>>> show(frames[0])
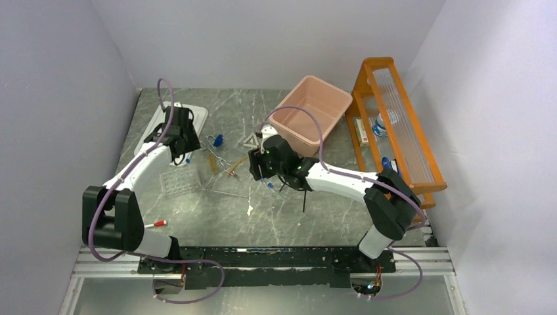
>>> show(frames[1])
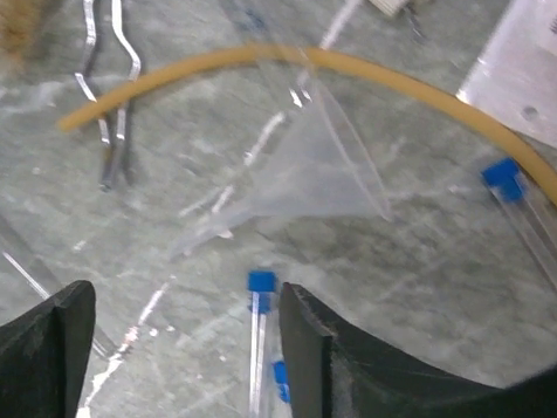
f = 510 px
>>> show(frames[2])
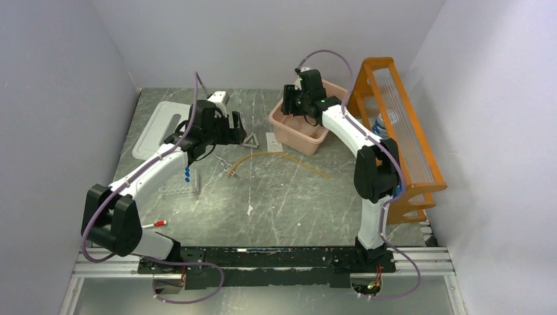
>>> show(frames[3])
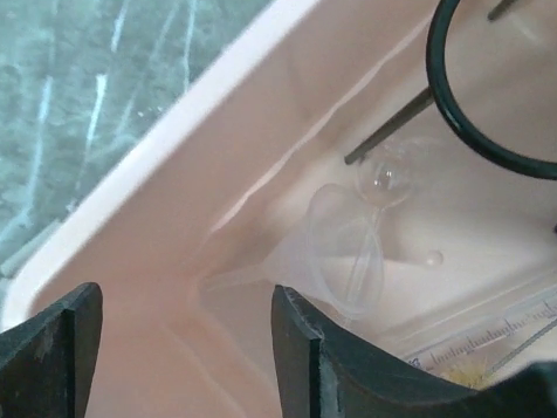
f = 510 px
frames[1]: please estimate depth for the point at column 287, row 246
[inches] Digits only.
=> 9.5
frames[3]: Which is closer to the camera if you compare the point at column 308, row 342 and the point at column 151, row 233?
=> point at column 308, row 342
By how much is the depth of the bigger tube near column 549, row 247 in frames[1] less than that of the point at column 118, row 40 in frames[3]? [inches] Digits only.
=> 3.7
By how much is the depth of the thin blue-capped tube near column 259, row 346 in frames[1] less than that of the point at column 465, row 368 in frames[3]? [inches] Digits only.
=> 1.7
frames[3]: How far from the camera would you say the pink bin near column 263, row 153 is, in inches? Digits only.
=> 9.1
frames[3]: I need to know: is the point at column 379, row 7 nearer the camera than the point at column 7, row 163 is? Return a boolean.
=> true
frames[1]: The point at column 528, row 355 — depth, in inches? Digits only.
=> 9.1
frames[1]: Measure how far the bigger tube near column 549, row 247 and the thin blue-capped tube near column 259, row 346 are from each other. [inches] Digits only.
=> 5.2
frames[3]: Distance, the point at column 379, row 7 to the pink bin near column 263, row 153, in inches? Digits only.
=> 2.9
